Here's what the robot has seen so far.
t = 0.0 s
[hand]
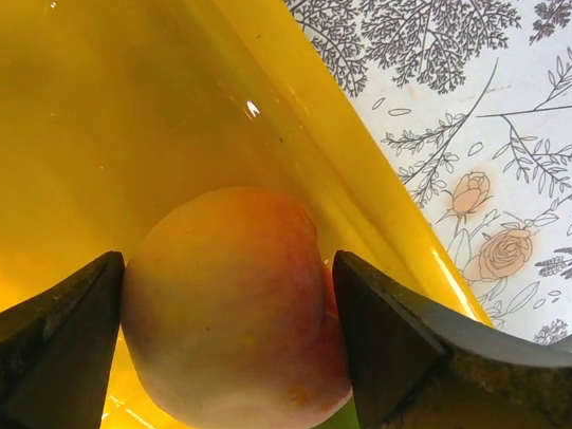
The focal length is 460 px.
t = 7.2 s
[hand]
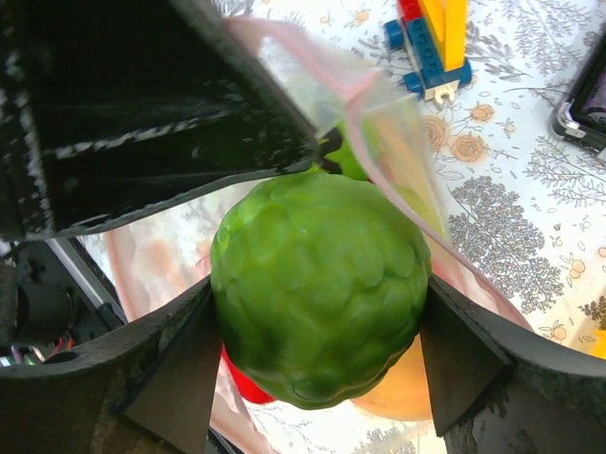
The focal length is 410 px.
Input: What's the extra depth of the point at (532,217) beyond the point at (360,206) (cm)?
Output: About 23.8 centimetres.
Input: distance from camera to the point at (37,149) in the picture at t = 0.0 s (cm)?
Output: About 15.2 centimetres.
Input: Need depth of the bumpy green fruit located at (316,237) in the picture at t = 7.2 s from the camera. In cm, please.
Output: About 10.8 centimetres.
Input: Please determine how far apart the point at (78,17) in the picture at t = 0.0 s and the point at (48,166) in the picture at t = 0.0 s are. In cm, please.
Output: About 5.3 centimetres.
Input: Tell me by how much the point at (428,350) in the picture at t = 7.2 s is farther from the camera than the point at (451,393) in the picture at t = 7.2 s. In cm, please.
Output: About 2.4 centimetres.
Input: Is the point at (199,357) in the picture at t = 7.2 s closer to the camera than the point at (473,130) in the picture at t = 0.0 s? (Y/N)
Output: Y.
